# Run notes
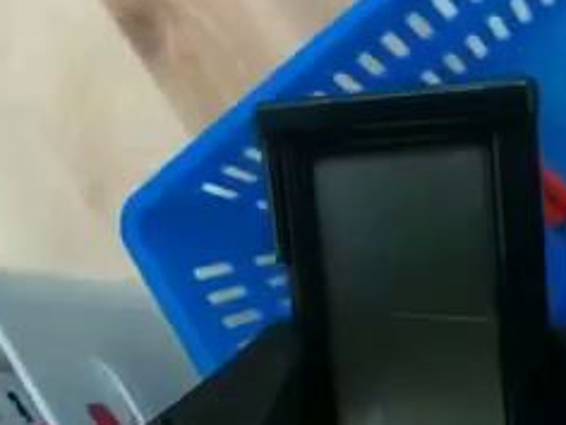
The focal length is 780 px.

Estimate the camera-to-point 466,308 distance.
About 0.095 metres from the camera.

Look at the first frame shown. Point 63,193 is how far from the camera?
Roughly 0.268 metres from the viewpoint.

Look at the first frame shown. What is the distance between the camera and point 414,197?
It's 0.095 metres away.

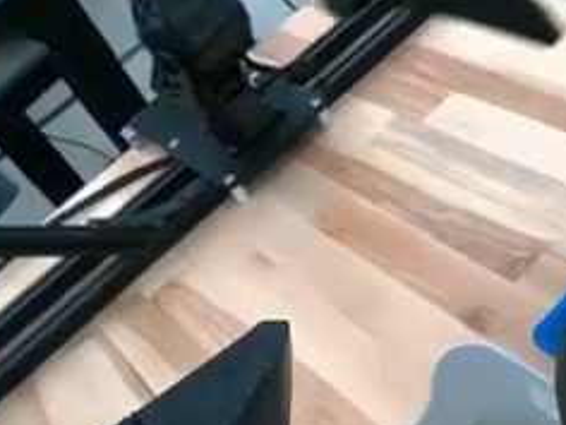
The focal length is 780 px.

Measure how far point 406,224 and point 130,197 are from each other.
Approximately 0.305 metres.

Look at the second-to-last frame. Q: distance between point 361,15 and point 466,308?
It's about 0.087 metres.

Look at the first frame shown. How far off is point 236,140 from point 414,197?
I get 0.089 metres.

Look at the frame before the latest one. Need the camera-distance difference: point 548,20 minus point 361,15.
About 0.034 metres further away.

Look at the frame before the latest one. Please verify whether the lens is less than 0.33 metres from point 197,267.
yes

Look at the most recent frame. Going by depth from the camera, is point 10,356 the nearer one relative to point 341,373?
no

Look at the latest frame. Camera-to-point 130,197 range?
It's about 0.775 metres away.

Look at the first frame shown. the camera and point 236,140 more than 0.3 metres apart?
no

